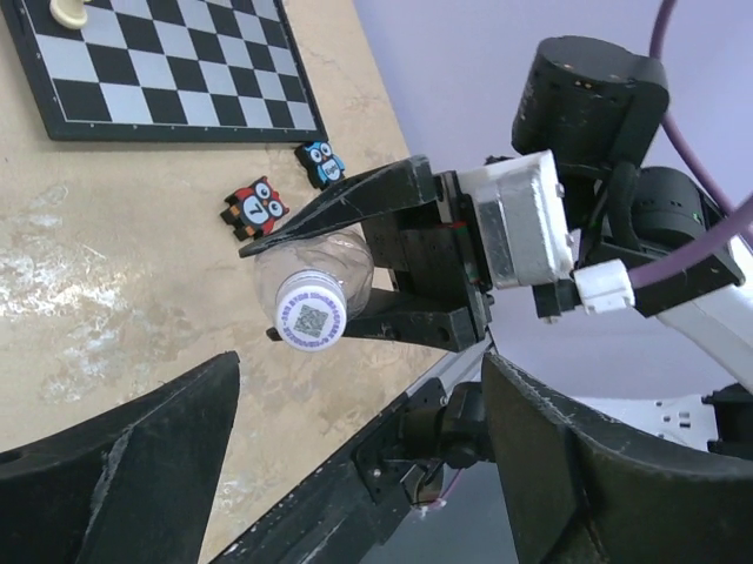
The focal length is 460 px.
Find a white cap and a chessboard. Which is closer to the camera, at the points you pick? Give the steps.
White cap: pixel (312, 304), depth: about 19.5 cm
Chessboard: pixel (179, 71), depth: about 44.7 cm
Compare the depths: 19.5 < 44.7
Closer: white cap
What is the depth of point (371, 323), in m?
0.250
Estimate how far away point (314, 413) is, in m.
0.503
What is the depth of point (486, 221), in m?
0.177
